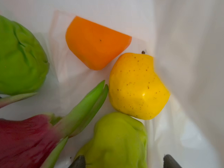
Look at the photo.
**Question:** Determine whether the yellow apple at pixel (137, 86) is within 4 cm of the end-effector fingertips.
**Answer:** No.

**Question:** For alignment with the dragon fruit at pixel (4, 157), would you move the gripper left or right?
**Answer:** left

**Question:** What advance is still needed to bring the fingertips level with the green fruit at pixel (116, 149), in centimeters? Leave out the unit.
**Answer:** 1.2

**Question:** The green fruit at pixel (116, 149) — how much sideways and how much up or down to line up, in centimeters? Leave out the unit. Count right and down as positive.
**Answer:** -0.6, -0.1

